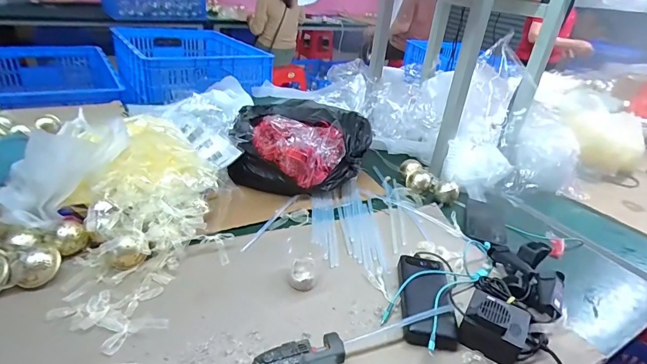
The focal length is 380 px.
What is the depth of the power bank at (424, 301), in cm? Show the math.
Edge pixels: (427, 258), (436, 349)
Physical size ≈ 13.7 cm
Size in pixels = sqrt((436 - 427)^2 + (349 - 258)^2) = 91 px
Distance = focal length * physical size / size in pixels = 380 * 13.7 / 91 = 57.2 cm
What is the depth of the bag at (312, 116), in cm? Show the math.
Edge pixels: (230, 138), (372, 138)
Physical size ≈ 33.0 cm
Size in pixels = 372 - 230 = 142 px
Distance = focal length * physical size / size in pixels = 380 * 33.0 / 142 = 88.3 cm
